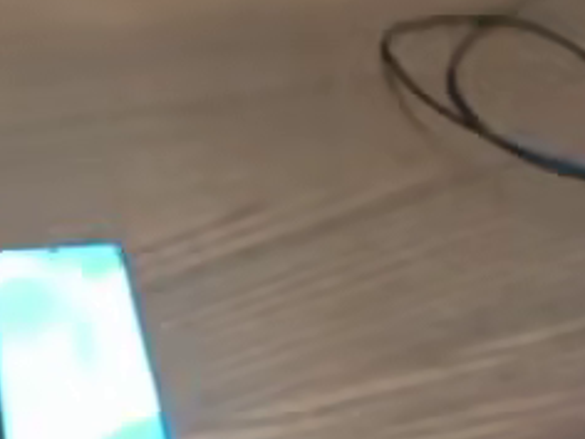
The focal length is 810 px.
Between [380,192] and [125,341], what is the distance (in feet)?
0.680

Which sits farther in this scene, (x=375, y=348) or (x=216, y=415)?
(x=375, y=348)

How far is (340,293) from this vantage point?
0.461 m

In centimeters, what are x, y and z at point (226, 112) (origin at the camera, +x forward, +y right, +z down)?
(52.7, -4.4, -6.9)

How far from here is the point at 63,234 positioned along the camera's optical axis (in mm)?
424

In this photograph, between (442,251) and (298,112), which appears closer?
(442,251)

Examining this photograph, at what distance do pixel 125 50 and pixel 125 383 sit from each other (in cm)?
25.5

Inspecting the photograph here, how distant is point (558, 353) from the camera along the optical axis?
48.5 centimetres

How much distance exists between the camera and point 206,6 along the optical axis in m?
0.596

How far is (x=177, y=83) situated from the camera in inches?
20.97

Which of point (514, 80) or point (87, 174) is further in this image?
point (514, 80)

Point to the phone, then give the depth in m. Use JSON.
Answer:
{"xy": [80, 405], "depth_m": 0.358}

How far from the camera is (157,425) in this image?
1.197 ft

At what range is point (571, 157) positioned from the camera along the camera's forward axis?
608 millimetres

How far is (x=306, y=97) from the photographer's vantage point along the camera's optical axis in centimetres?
56.4

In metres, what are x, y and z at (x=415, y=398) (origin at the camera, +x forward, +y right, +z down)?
(0.433, 0.060, 0.092)

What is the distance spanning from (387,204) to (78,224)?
0.641ft
